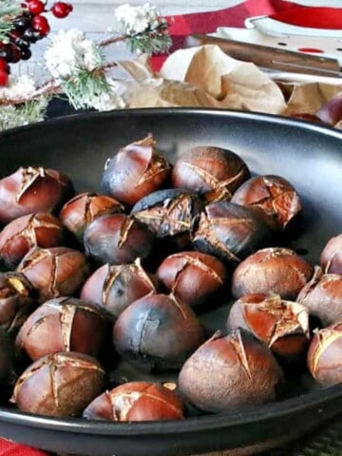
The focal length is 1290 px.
The depth at the spot at (333, 307) is 46.3 cm.
From the lens, the spot at (282, 355) is about 45.5 cm away.
The dark charred chestnut at (230, 373) is at a depth of 43.0 cm.
As far as I can tell, the spot at (20, 280) is 48.5 cm from the camera.
A string stretched from the spot at (20, 280) to the dark charred chestnut at (230, 373) would measure 9.8 cm.
